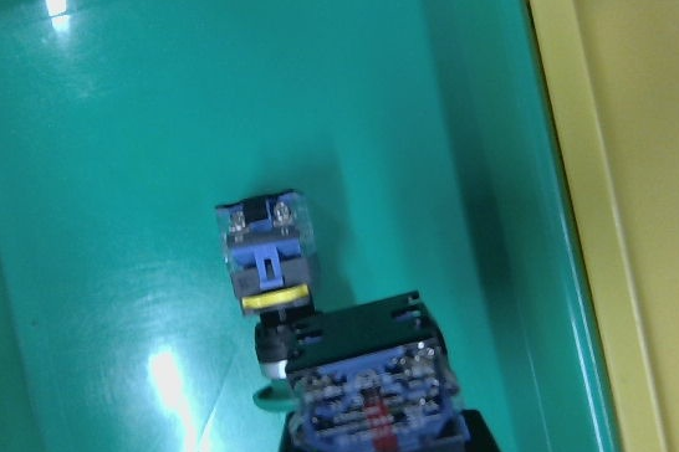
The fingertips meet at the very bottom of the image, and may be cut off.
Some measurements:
I need to move sideways to line up with the held green button @ (272, 397), and the move is 1.5 inches to the left.
